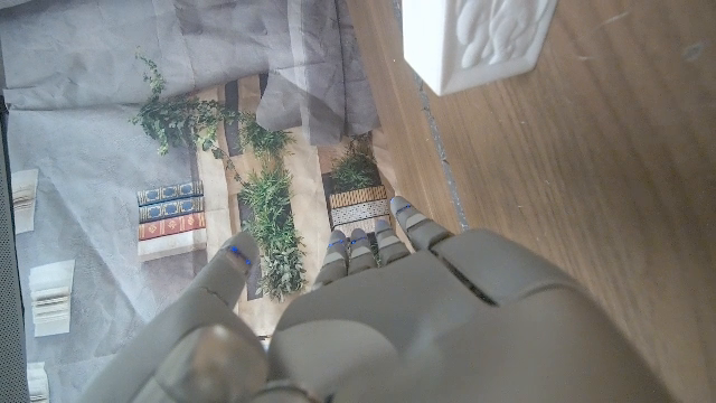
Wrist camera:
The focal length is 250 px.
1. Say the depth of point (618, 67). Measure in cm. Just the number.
9.5
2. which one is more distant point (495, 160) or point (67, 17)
point (67, 17)
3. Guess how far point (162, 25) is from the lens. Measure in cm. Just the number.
59.1
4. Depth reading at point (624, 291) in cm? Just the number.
11.4
